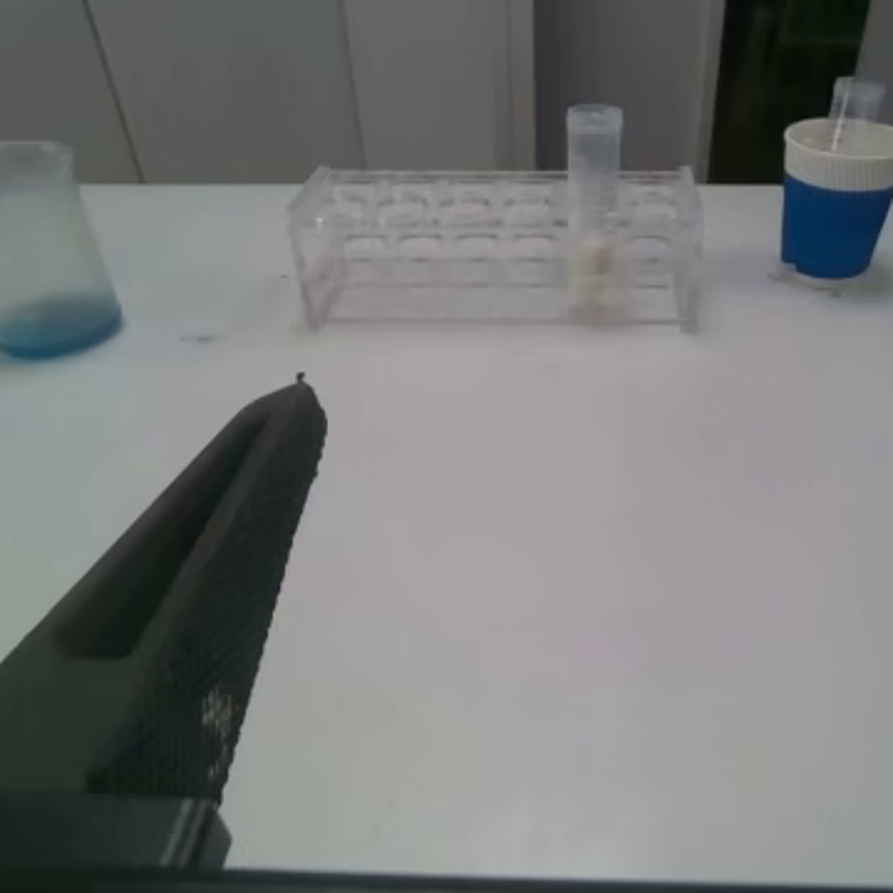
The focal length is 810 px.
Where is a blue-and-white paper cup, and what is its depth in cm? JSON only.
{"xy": [842, 182], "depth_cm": 48.2}
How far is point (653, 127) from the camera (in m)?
1.218
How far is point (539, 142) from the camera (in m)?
1.256
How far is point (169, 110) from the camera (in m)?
1.332
